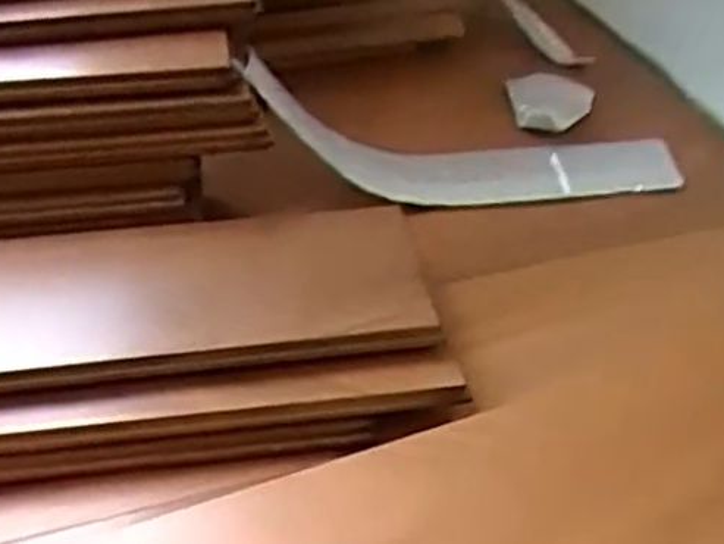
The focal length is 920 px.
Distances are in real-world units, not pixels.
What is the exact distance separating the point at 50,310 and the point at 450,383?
26.2cm

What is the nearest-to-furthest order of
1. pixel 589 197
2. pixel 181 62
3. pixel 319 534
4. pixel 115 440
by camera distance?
pixel 319 534 → pixel 115 440 → pixel 181 62 → pixel 589 197

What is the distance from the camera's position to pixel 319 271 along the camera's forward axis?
0.573m

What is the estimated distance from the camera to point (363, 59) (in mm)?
872

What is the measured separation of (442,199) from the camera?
28.55 inches

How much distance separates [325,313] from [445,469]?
12.1 centimetres

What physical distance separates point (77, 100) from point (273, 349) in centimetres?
22.6

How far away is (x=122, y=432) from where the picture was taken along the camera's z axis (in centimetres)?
53.5

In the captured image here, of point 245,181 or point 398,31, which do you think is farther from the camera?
point 398,31

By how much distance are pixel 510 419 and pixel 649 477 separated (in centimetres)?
8.1

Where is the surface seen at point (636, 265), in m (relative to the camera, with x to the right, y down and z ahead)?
(0.197, -0.005, 0.655)

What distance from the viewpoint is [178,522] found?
0.490 m

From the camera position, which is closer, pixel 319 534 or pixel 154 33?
pixel 319 534

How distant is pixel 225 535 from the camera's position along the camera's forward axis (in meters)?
0.476

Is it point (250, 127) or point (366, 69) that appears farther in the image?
point (366, 69)

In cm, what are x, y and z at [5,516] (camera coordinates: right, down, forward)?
(-20.2, 13.9, 52.2)

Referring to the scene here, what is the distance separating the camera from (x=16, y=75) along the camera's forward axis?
0.631 m

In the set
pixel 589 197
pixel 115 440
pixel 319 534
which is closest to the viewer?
pixel 319 534

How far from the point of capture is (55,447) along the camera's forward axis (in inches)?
21.07

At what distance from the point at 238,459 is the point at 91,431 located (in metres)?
0.087

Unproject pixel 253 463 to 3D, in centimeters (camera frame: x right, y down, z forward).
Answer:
(-6.5, 11.5, 55.0)

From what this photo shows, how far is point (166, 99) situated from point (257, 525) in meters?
0.300

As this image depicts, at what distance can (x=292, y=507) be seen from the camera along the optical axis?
0.487m
